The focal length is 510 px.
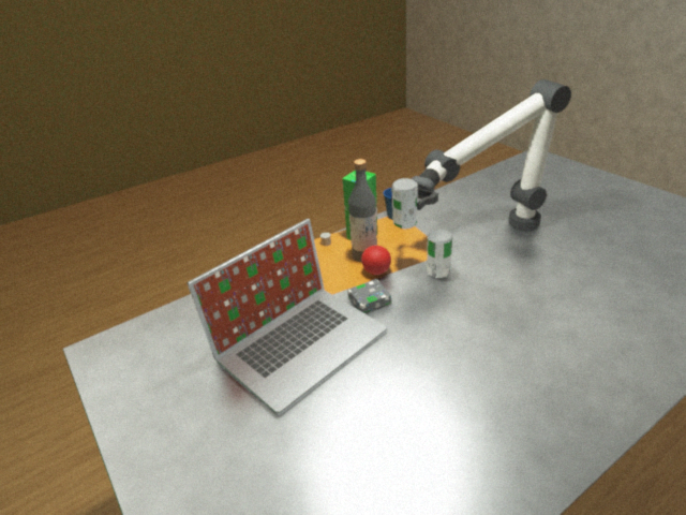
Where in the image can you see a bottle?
(361, 214)

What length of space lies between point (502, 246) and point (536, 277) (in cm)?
16.8

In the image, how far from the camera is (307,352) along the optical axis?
3.913 ft

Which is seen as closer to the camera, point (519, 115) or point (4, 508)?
point (519, 115)

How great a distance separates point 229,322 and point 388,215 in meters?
0.71

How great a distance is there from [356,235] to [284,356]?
1.417 feet

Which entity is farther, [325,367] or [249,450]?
[325,367]

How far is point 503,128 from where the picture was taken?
1424 mm

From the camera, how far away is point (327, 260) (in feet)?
4.99

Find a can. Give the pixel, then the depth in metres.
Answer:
(438, 253), 1.363 metres

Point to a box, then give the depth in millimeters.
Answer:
[369,296], 1323 millimeters

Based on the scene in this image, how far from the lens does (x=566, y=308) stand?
50.27 inches

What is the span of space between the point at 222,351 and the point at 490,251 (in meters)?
0.81

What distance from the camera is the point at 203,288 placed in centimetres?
111.8

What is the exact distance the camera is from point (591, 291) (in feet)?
4.35

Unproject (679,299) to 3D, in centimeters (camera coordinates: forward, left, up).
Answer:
(127.5, -83.7, -10.5)

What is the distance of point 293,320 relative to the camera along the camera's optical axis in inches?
50.73

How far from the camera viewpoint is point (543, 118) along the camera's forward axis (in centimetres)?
141.3

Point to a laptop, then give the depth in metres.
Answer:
[279,320], 1.294 metres

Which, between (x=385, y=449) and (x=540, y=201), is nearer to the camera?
(x=385, y=449)

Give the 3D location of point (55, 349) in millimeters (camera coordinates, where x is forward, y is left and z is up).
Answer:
(2462, 1384, -441)
